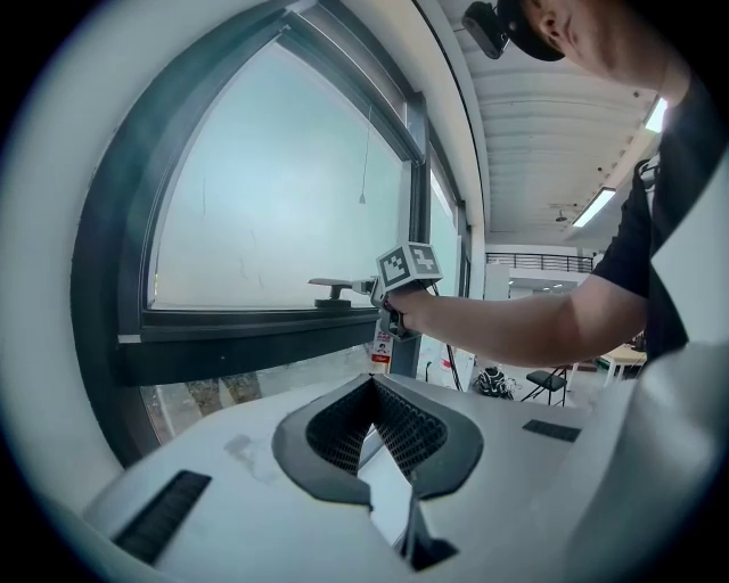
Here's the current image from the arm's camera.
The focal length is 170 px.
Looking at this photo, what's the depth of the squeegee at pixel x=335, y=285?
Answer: 462 mm
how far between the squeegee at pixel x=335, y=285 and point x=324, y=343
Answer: 158 mm
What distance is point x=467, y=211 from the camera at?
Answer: 2519 mm
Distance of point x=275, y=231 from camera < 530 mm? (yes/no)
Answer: Yes
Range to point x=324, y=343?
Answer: 389 mm
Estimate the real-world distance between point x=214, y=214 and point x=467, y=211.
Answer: 3239 mm
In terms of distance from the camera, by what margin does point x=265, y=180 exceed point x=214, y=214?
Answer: 65 mm
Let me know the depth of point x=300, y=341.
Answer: 335 mm
